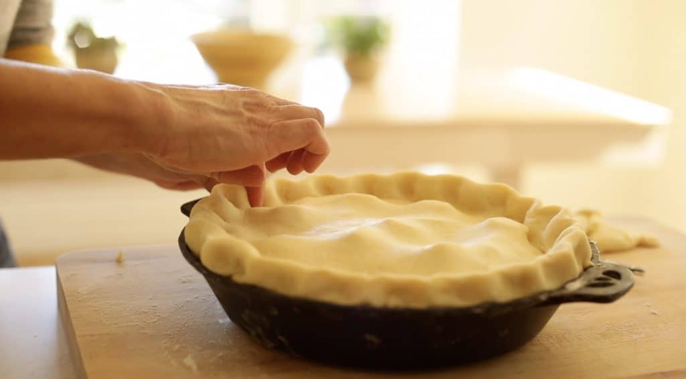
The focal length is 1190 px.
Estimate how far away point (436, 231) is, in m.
0.808
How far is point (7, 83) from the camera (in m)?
0.688
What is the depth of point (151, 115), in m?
0.735
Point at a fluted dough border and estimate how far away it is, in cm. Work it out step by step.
Pixel: (394, 288)
Opposite edges: (185, 235), (589, 249)
Span in pixels = sqrt((589 - 185)**2 + (249 - 235)**2) = 404 px
True span ~ 24.5 cm
Distance from the camera = focal length * true span / span in pixels = 1190 * 24.5 / 404 = 72.2 cm
